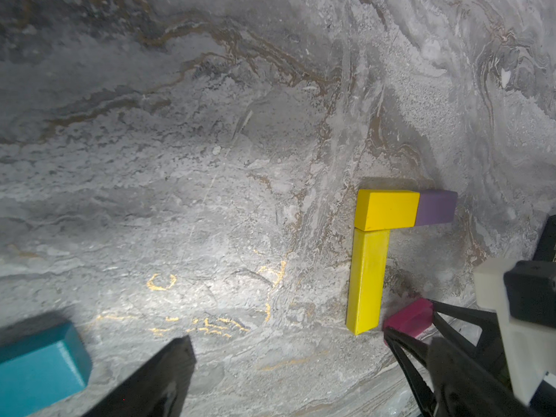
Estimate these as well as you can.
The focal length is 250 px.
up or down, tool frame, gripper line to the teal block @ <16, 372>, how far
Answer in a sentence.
Looking through the wrist camera, the vertical separation between the gripper's forward line and the teal block @ <16, 372> is 2.1 centimeters down.

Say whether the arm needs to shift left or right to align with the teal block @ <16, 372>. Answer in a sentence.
With respect to the fingers, the teal block @ <16, 372> is located on the left.

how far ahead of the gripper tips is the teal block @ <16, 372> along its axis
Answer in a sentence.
Along where the gripper points, the separation between its tips and the teal block @ <16, 372> is 0.6 centimeters.

